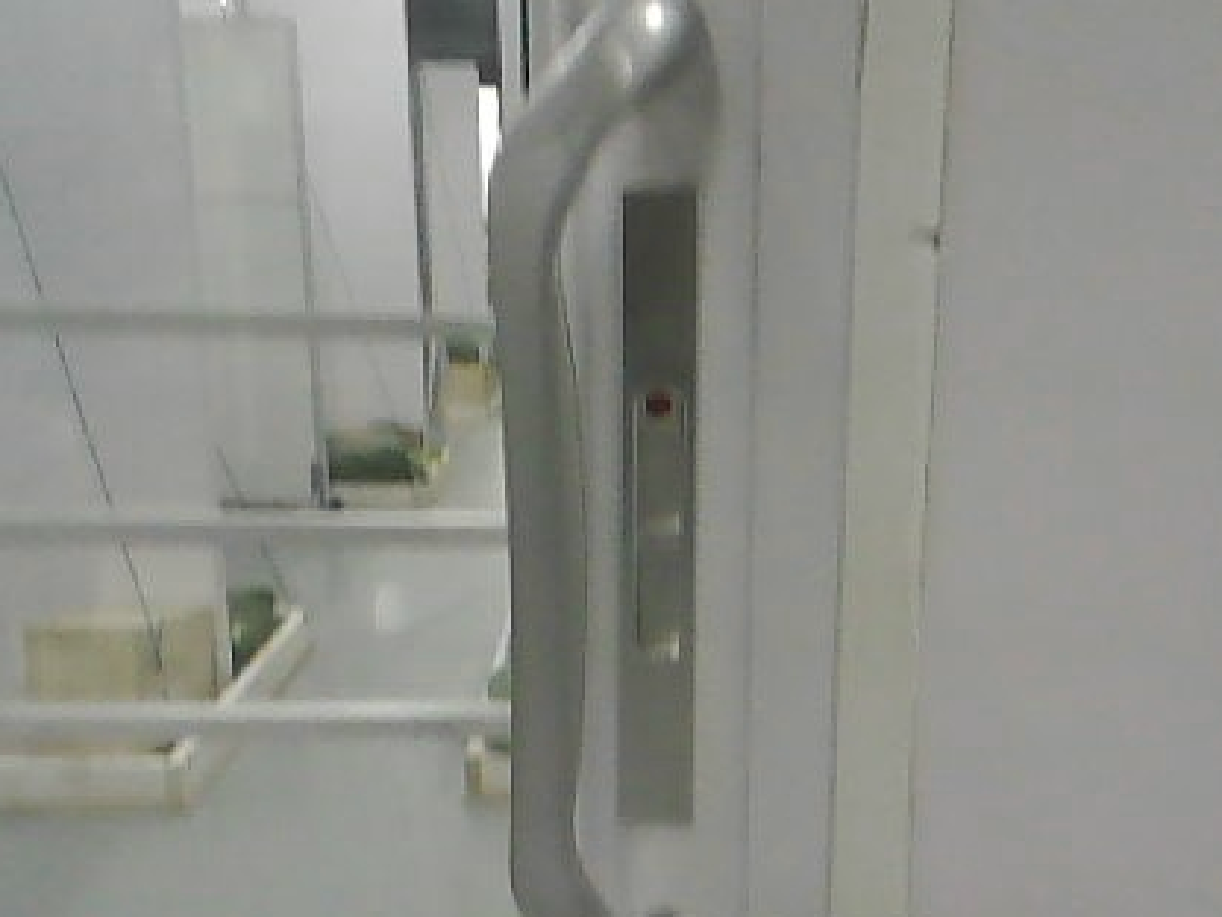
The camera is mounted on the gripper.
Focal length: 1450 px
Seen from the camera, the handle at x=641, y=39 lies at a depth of 43.6 cm.
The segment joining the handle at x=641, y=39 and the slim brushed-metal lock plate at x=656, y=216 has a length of 5.4 cm.
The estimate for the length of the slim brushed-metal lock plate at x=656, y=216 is 21.4 cm.
